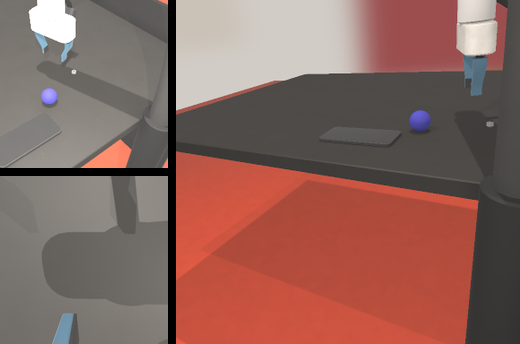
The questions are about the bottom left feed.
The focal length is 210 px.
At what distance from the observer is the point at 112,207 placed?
0.148 meters

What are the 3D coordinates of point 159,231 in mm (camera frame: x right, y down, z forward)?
(55, -21, 151)

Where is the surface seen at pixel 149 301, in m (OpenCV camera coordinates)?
(0.056, 0.036, 0.180)

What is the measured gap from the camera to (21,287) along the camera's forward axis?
18.8cm

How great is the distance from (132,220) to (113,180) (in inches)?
1.19

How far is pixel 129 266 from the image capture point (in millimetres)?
167

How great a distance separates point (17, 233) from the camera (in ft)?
0.540

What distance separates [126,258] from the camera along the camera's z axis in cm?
16.4

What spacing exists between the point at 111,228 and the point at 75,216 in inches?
1.08

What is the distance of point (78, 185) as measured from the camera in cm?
14.4

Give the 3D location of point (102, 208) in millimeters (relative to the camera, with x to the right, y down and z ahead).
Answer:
(13, -36, 149)

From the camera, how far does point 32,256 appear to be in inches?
6.79

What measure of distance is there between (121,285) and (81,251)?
4.5cm

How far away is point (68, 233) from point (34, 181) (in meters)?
0.042

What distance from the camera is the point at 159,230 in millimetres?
151

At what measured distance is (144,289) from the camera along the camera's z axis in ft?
0.576
